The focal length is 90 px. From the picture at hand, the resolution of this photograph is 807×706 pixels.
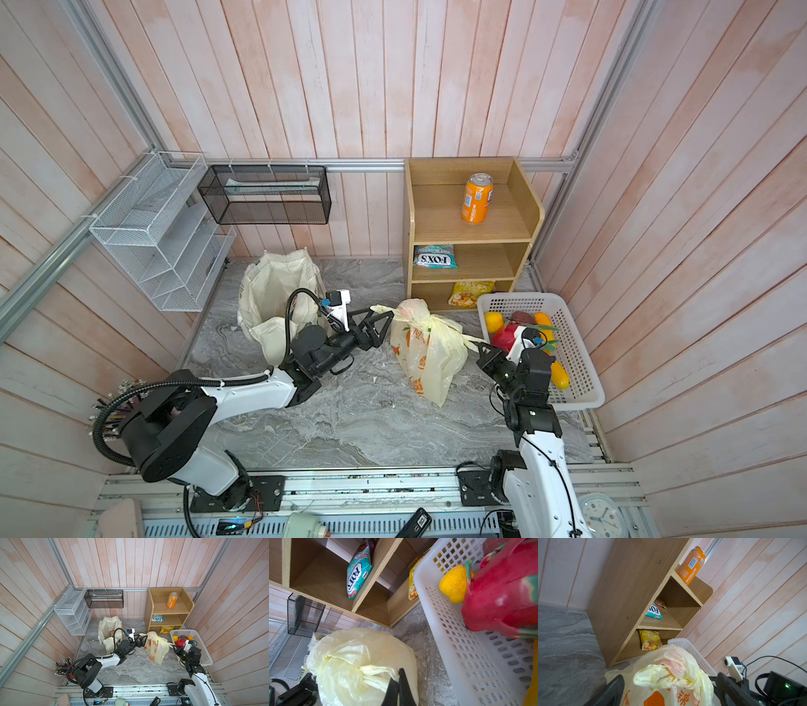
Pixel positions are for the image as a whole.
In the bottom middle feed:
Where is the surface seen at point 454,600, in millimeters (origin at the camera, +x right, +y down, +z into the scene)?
(118, -38, 194)

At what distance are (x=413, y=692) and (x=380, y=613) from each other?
0.983ft

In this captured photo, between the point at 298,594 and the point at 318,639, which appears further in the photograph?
the point at 318,639

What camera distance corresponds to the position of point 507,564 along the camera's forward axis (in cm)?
10.0

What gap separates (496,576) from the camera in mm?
106

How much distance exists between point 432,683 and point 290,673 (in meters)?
0.825

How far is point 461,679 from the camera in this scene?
0.314 ft

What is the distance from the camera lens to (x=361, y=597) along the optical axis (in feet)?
0.860

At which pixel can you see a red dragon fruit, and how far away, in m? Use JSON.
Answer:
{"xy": [502, 596], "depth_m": 0.102}

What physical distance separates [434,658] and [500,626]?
143 millimetres

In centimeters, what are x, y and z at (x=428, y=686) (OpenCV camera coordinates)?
(7.3, 14.4, 21.7)

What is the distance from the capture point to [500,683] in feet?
0.400

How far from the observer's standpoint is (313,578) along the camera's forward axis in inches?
10.52

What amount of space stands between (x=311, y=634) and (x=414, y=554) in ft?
2.767

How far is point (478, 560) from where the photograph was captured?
0.626 feet

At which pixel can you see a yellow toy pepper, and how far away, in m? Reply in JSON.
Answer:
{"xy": [454, 584], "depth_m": 0.176}

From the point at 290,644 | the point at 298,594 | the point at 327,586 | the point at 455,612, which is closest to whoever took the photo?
the point at 455,612

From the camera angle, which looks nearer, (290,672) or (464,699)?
(464,699)

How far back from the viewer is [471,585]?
126 millimetres
